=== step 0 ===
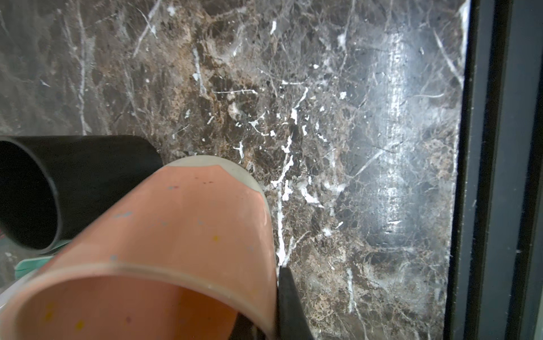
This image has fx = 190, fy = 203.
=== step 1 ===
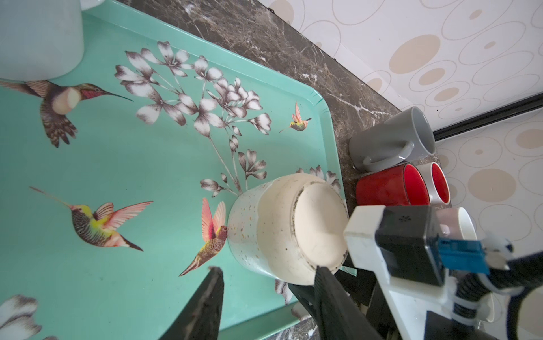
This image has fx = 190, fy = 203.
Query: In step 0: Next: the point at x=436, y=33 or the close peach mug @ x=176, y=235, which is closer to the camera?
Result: the close peach mug @ x=176, y=235
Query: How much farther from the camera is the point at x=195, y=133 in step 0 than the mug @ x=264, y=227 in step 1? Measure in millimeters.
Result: 54 millimetres
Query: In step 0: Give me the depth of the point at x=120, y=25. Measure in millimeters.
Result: 199 millimetres
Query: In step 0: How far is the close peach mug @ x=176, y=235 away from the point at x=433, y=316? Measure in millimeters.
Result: 243 millimetres
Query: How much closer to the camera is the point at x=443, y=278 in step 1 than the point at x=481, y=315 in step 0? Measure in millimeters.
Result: 69 millimetres
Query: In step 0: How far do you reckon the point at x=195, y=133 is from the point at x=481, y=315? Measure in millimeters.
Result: 309 millimetres
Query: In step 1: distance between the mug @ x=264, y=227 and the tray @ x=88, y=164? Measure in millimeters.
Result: 151 millimetres
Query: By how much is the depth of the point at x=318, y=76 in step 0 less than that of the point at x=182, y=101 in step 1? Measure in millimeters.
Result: 46 millimetres
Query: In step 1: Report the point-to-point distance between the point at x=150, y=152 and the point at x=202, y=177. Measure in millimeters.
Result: 52 millimetres
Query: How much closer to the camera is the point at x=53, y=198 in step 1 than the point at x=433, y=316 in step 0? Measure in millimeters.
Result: 38 millimetres
